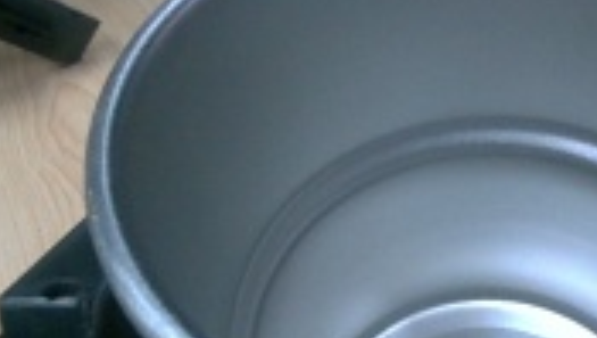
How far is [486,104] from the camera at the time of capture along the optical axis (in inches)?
4.58

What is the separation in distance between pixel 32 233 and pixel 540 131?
19.7 cm

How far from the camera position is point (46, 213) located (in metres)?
0.27

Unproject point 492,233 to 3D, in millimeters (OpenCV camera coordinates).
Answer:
(34, 11, 126)

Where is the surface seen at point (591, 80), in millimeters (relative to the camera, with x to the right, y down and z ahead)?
(44, -13, 107)

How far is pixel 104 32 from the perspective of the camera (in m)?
0.36

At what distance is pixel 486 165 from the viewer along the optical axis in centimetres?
12.1

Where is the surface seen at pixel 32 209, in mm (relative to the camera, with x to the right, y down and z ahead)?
(-90, 14, 275)

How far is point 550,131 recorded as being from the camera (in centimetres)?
11.6

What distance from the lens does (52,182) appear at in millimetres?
283

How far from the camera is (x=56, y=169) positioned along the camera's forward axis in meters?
0.29

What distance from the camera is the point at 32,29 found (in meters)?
0.32

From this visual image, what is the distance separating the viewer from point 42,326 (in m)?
0.07
